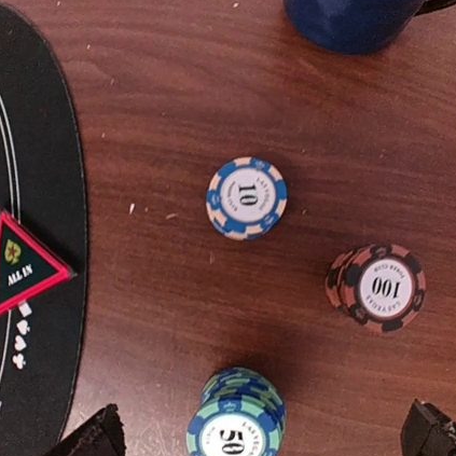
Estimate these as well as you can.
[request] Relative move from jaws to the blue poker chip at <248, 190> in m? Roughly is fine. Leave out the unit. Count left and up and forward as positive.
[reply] [0.01, 0.03, 0.12]
